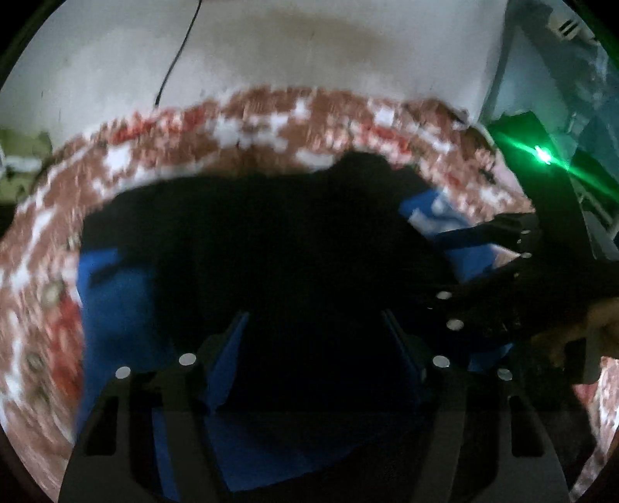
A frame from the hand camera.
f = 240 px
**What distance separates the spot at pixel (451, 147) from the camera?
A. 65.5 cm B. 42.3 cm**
A

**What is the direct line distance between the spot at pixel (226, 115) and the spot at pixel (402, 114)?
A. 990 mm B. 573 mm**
B

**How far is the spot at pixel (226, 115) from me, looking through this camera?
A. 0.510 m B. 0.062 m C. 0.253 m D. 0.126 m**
A

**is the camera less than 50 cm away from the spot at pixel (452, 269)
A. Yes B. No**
A

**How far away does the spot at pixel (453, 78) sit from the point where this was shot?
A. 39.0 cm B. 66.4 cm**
B

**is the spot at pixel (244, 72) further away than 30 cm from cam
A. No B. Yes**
B

